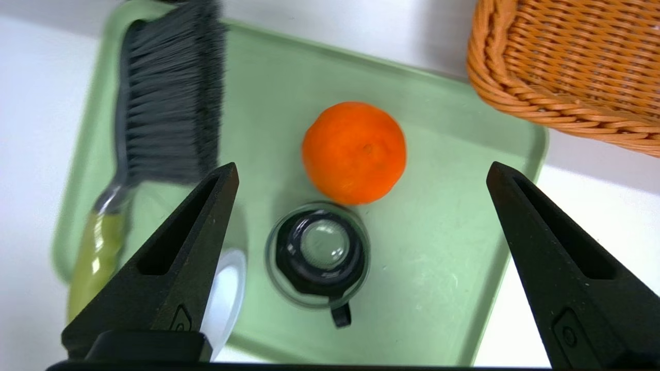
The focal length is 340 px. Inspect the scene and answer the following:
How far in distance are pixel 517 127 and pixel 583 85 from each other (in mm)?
54

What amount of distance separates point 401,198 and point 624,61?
19.4 cm

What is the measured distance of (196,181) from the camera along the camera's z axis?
0.261 meters

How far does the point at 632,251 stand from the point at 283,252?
274mm

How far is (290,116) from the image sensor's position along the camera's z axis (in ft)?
0.933

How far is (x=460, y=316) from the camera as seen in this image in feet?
0.903

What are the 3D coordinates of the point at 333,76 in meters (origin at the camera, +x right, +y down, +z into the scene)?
(0.001, -0.093, 0.279)

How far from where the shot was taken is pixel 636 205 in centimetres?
25.8

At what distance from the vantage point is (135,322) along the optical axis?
0.201 ft

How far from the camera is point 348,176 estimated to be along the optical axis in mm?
213

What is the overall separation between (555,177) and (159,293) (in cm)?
29.1

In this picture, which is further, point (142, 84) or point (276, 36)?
point (276, 36)

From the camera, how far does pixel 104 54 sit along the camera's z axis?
30.1 centimetres

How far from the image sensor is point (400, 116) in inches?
10.79

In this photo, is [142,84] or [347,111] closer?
[347,111]

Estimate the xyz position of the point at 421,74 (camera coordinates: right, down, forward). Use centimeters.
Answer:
(7.0, -9.0, 26.6)

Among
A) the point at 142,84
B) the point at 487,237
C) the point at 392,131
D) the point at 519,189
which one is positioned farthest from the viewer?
the point at 487,237

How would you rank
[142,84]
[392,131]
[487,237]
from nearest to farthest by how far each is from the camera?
1. [392,131]
2. [142,84]
3. [487,237]

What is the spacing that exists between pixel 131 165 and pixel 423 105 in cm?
23.8

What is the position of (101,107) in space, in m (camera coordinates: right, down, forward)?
(-0.212, -0.074, 0.303)

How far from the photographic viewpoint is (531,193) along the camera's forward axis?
99 mm

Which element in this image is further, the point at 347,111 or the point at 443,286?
the point at 443,286

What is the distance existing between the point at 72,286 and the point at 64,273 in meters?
0.065
